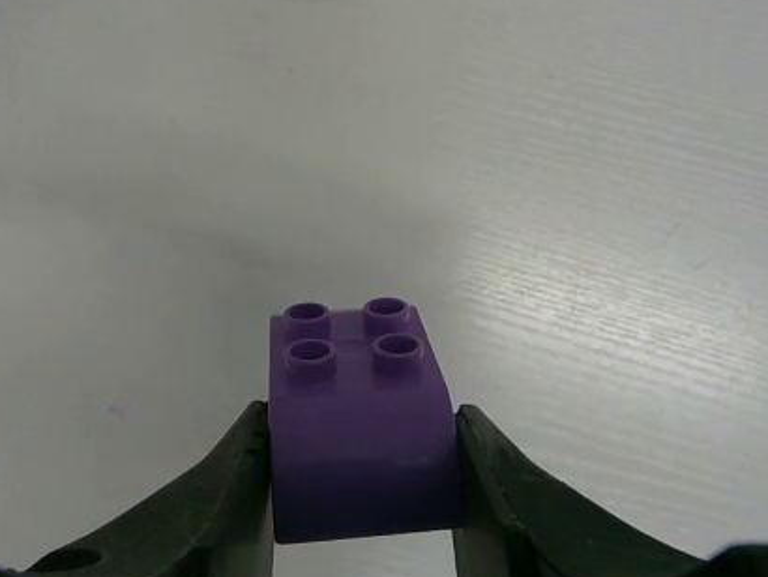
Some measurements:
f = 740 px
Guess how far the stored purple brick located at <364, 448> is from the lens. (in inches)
4.9
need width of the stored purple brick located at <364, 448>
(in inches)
1.3
